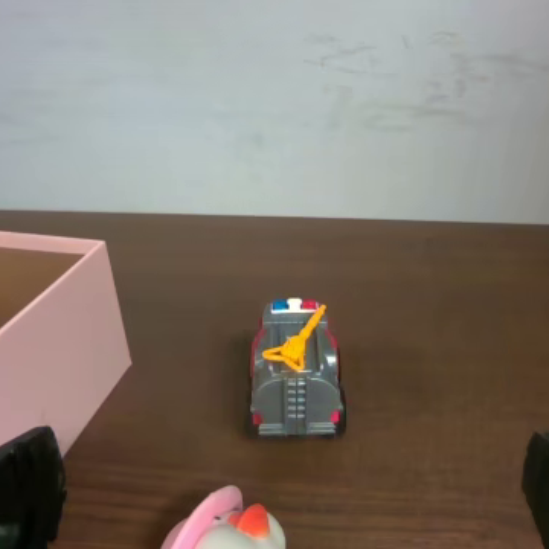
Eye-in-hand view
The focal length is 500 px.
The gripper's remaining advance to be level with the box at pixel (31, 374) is 14.1 cm.
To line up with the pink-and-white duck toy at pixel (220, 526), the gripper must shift left.
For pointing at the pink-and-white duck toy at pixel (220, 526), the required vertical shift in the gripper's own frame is down.
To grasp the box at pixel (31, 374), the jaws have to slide left.
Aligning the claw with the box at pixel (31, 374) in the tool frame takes 14.2 cm to the left and 8.5 cm down.
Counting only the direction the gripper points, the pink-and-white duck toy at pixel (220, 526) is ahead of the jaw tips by 8.2 cm.
